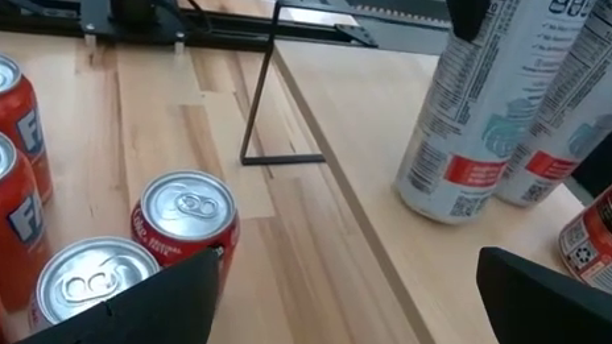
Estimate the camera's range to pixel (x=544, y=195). 29 centimeters.
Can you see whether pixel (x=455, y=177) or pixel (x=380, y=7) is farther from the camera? Pixel (x=380, y=7).
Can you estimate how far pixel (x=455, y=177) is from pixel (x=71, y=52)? 48 centimeters.
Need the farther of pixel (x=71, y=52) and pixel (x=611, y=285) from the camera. Pixel (x=71, y=52).
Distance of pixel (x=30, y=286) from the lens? 29 centimeters.
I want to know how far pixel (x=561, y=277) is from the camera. 8 centimeters.
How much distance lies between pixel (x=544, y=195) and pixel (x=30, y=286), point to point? 36 centimeters.
